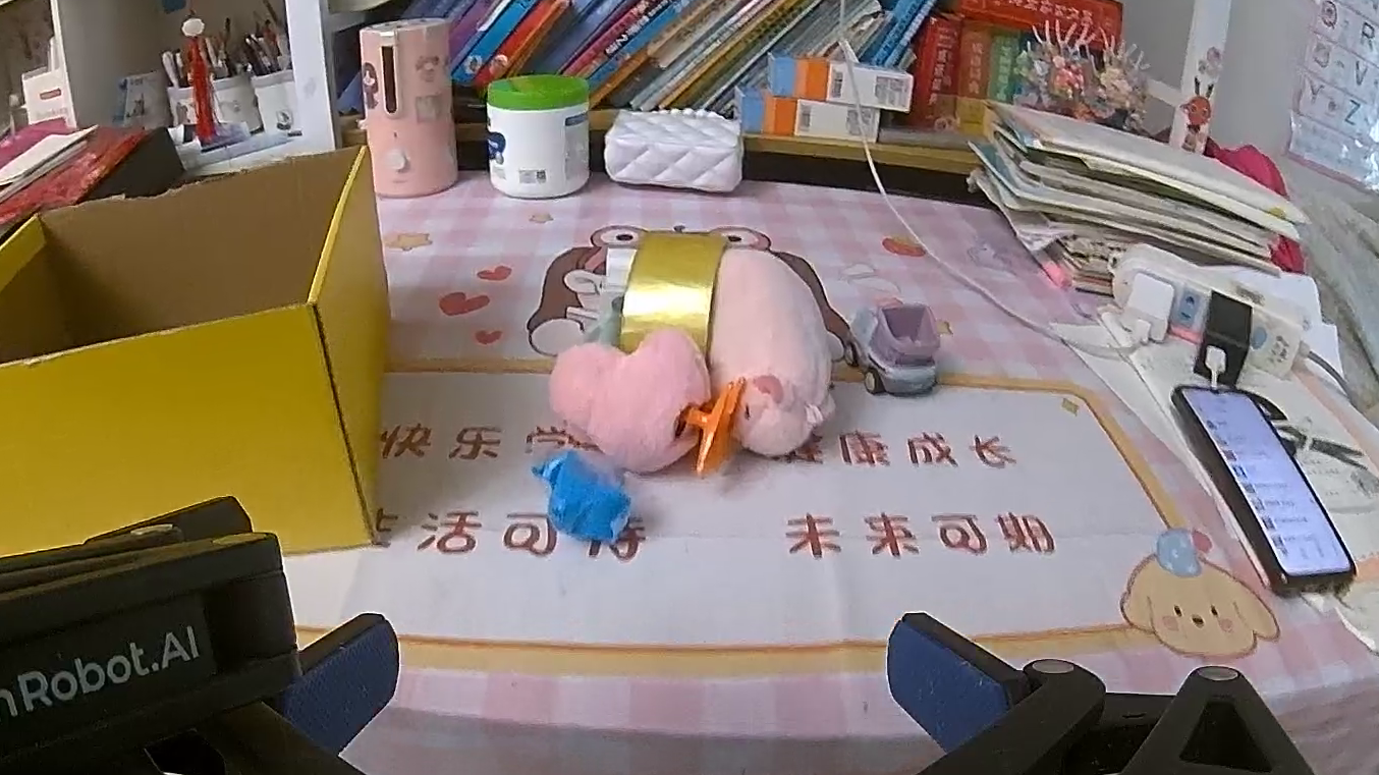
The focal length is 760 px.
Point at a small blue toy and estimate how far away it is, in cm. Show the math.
Pixel: (586, 497)
Opposite edges: (560, 532), (600, 465)
Span in pixels = √((600 − 560)² + (532 − 465)²) = 78 px
Actual span ≈ 3.4 cm
Distance = focal length × actual span ÷ span in pixels = 760 × 3.4 ÷ 78 = 33.1 cm
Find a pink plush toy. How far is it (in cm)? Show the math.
Pixel: (698, 375)
Opposite edges: (558, 417), (710, 392)
Span in pixels = √((710 − 558)² + (417 − 392)²) = 154 px
Actual span ≈ 7.3 cm
Distance = focal length × actual span ÷ span in pixels = 760 × 7.3 ÷ 154 = 36.0 cm
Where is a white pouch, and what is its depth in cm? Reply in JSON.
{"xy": [672, 146], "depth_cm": 65.9}
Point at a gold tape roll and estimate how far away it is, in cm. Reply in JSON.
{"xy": [667, 288], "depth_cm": 37.1}
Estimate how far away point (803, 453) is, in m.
0.388
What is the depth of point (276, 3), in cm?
88.3
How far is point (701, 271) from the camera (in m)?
0.374
